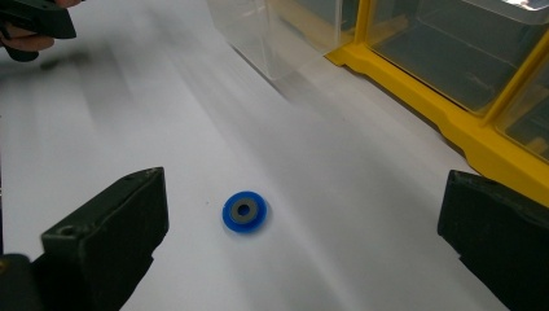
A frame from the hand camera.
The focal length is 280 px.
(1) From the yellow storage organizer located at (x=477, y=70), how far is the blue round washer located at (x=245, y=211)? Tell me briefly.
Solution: Roughly 17.2 centimetres.
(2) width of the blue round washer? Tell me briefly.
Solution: I'd put it at 2.8 centimetres.
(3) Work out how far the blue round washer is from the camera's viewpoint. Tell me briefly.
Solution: That's 18.8 centimetres.
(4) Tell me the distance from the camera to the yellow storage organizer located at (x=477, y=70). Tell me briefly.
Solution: Around 17.4 centimetres.
